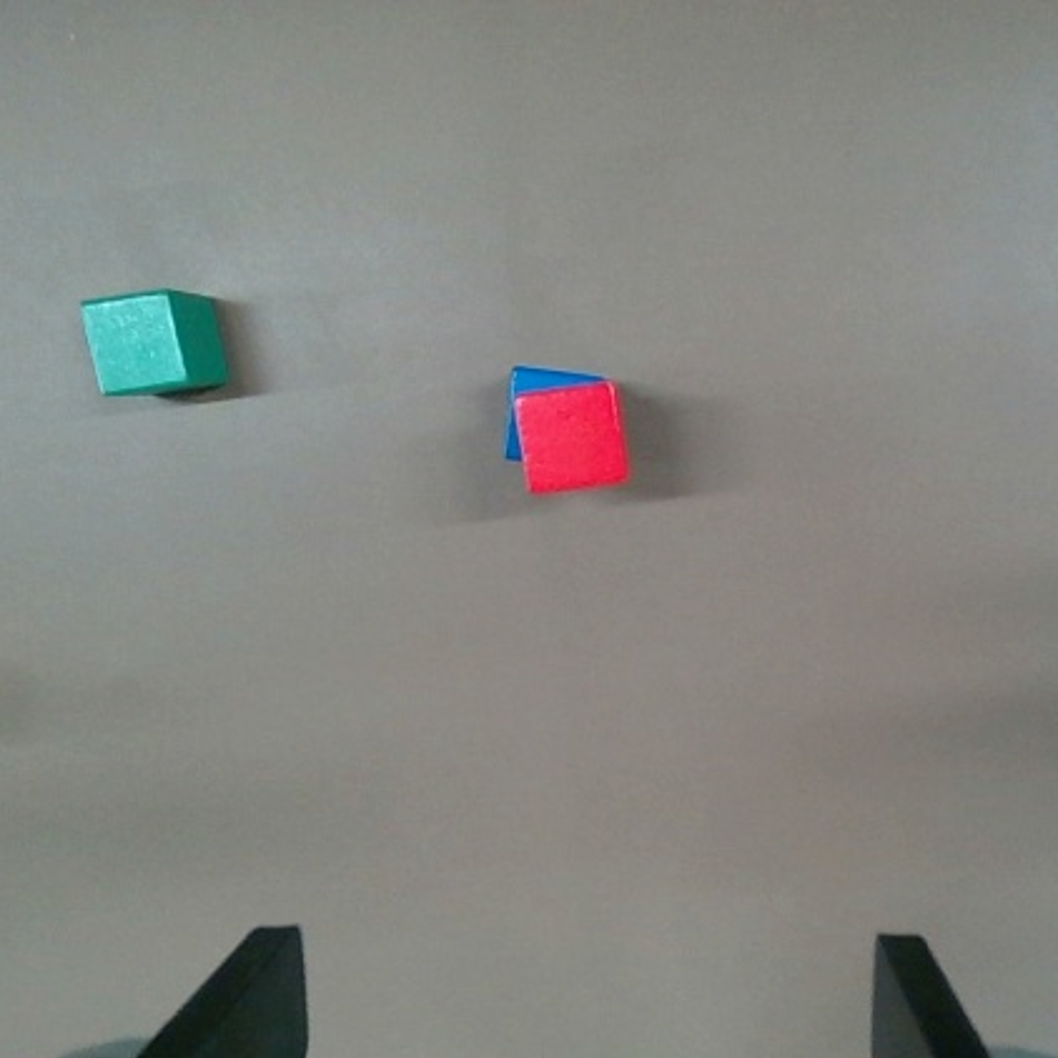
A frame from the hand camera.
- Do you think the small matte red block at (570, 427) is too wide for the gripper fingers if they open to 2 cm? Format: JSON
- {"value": true}
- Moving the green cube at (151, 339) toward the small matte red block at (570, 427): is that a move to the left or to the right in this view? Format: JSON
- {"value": "right"}
